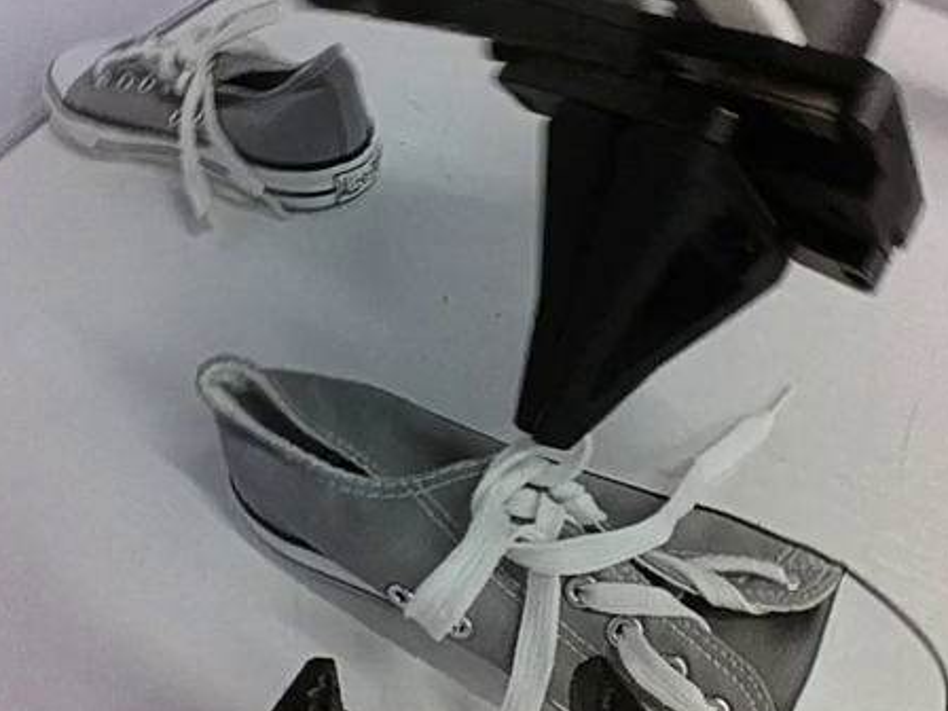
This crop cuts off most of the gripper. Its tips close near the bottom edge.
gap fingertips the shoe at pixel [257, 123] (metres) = 0.290
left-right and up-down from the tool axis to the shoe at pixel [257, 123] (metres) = left by 0.101 / up by 0.030
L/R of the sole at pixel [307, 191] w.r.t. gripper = left
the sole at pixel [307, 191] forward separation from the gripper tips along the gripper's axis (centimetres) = 26.8
